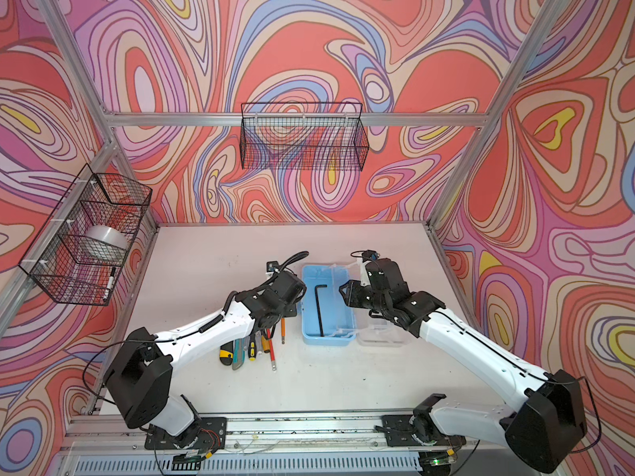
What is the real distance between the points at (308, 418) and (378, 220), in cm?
84.9
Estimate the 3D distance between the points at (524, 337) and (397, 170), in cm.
65.7
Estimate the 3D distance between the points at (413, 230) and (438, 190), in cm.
18.5
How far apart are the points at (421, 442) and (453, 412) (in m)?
0.196
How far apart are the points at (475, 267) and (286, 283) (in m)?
0.761
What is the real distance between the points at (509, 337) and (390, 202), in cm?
61.9
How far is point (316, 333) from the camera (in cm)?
92.8
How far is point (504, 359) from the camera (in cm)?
45.6
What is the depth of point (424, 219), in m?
1.289
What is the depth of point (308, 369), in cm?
85.8
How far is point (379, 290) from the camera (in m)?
0.636
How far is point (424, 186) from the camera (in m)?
1.161
